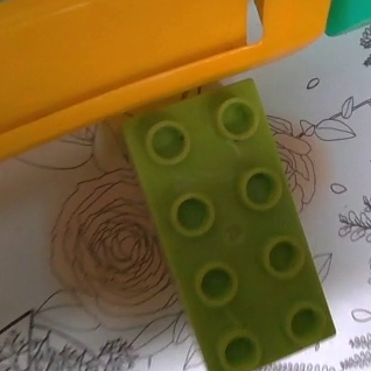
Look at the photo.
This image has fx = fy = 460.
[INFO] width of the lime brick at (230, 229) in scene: 31 millimeters
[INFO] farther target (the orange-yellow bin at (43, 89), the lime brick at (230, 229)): the lime brick
